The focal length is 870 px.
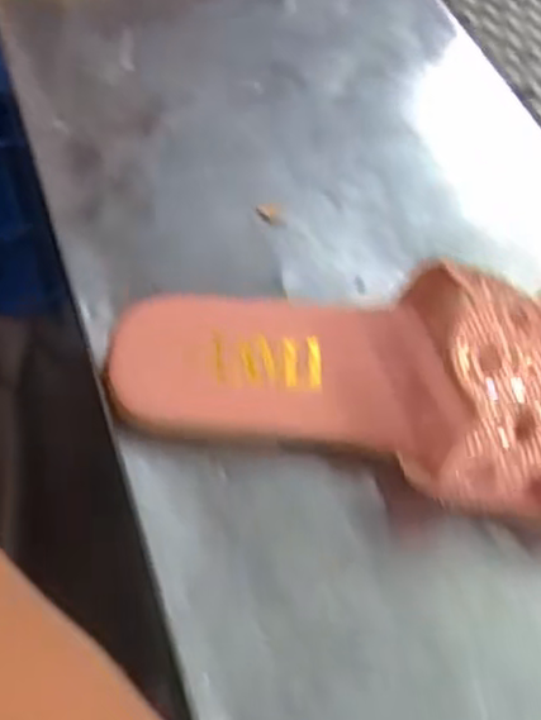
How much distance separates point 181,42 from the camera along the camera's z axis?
0.466 metres

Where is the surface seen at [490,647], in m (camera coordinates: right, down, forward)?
(0.074, 0.096, 0.336)

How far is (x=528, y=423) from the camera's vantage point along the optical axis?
31.8cm

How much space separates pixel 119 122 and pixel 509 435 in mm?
244

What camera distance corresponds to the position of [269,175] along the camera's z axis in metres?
0.419

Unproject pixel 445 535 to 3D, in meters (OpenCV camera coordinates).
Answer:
(0.063, 0.063, 0.355)

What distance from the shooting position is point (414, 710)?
323mm

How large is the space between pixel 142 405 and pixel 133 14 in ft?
0.840

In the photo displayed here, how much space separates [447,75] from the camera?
446 millimetres

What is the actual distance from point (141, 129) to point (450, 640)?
0.867 feet

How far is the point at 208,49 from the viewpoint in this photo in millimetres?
460

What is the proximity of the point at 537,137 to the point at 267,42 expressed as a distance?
0.482 feet

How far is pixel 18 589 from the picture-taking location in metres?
0.217

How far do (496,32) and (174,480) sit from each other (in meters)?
0.334

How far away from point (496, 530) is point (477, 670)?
5.0 cm

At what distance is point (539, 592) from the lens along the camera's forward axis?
0.346 m

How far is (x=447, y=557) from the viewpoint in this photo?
13.83 inches

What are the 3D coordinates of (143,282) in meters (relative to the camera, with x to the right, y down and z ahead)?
(-0.058, -0.036, 0.390)
